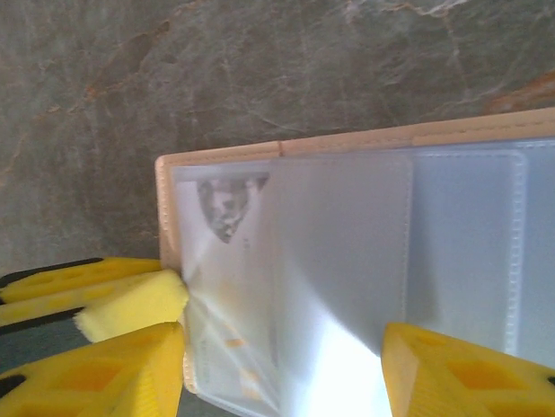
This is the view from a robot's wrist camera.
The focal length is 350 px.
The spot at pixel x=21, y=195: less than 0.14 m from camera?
no
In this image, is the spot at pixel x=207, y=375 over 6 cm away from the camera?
yes
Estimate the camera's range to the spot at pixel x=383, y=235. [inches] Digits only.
3.7
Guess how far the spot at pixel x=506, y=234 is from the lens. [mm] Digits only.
80
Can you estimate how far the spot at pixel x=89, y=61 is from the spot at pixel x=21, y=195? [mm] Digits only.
131
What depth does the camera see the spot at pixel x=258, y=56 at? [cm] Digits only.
12.4
